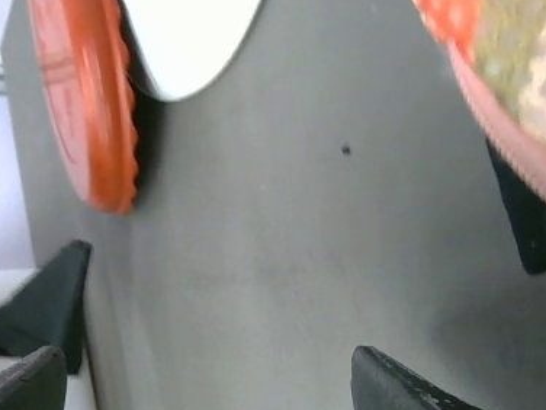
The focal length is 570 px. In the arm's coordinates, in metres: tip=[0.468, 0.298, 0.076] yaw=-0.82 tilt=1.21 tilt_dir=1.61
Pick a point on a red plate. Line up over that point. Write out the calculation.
Red plate: pixel (82, 50)
Where the gripper would land: (366, 331)
Error right in the picture ≈ -0.139 m
Error up in the picture ≈ 0.098 m
Picture right, in the arm's axes = (cos(yaw), sin(yaw)) = (cos(-0.82), sin(-0.82)) = (0.682, -0.731)
Picture up, in the arm's axes = (-sin(yaw), cos(yaw)) = (0.731, 0.682)
Move = error right × picture right + error up × picture up = -0.139 × (0.682, -0.731) + 0.098 × (0.731, 0.682) = (-0.023, 0.168) m
Goal = tip + move = (0.468, 0.298) + (-0.023, 0.168) = (0.445, 0.466) m
Length of the move = √((-0.023)² + 0.168²) = 0.170 m
Lined up already (within 0.02 m)? 0.170 ≥ 0.02, so no
